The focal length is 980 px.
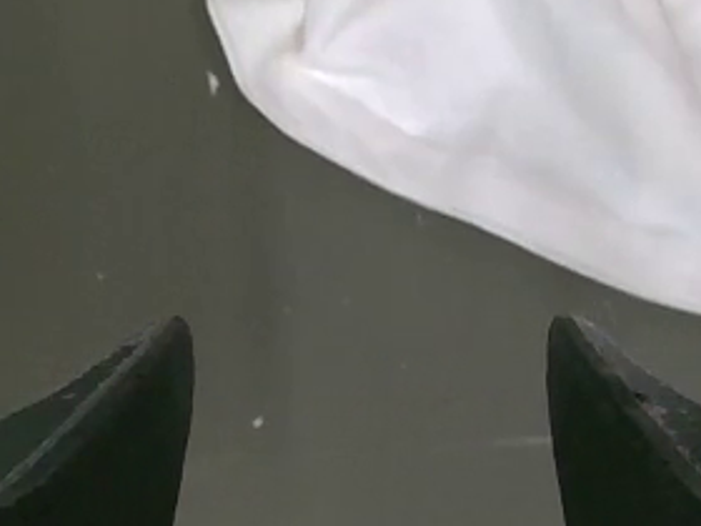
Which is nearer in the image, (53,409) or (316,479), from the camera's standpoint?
(53,409)

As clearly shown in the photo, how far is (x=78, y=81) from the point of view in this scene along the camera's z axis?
309mm

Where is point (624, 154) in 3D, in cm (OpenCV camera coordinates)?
(8.8, -3.5, 30.9)

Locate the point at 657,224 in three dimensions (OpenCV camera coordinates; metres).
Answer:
(0.098, -0.012, 0.309)

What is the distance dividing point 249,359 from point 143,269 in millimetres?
43

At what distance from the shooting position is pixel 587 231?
30.9cm

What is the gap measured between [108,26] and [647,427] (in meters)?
0.253

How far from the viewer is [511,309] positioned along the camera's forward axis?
30.9 cm

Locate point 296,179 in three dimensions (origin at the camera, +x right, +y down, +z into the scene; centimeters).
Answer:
(-1.7, -2.7, 30.9)

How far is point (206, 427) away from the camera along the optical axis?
30.6 centimetres

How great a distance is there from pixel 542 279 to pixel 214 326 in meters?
0.104

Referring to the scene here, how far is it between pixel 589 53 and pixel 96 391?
0.763ft

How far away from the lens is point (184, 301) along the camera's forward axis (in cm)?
30.7

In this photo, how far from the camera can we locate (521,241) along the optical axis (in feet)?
1.015

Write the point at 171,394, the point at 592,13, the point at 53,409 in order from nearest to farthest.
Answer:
1. the point at 53,409
2. the point at 171,394
3. the point at 592,13

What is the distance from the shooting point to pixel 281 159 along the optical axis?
309 mm

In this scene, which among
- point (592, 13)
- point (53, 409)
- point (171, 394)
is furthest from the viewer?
point (592, 13)

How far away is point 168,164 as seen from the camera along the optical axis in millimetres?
308

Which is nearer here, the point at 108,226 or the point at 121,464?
the point at 121,464

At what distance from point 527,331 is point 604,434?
198 millimetres

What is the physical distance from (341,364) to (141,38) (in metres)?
0.120

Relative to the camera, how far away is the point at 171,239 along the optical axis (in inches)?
12.11

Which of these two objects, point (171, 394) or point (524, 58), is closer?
point (171, 394)
